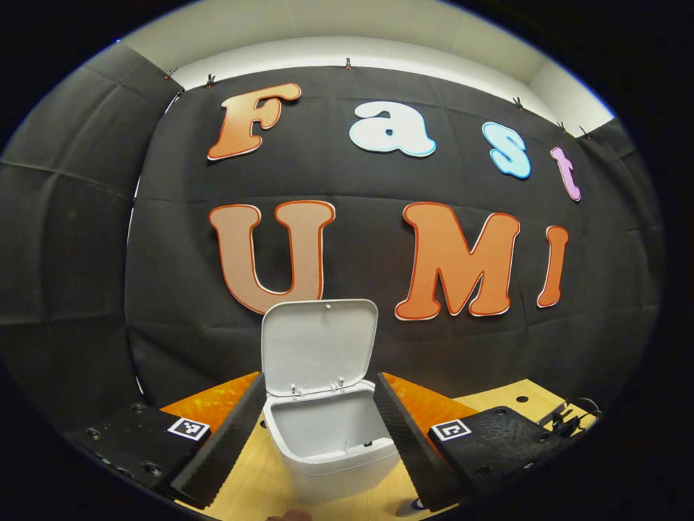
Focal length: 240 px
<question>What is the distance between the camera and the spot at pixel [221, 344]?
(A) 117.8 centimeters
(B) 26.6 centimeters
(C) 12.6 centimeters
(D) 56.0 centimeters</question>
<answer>(D) 56.0 centimeters</answer>
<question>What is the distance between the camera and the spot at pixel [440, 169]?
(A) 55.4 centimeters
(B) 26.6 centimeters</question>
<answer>(A) 55.4 centimeters</answer>
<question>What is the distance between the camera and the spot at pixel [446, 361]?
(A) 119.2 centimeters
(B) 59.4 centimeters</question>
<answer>(B) 59.4 centimeters</answer>
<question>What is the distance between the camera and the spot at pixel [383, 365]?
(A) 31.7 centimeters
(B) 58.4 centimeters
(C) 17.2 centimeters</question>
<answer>(B) 58.4 centimeters</answer>
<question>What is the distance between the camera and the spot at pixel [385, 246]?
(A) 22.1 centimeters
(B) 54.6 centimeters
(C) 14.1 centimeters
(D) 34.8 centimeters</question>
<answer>(B) 54.6 centimeters</answer>
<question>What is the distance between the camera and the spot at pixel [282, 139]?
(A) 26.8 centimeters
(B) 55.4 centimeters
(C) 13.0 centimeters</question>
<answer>(B) 55.4 centimeters</answer>
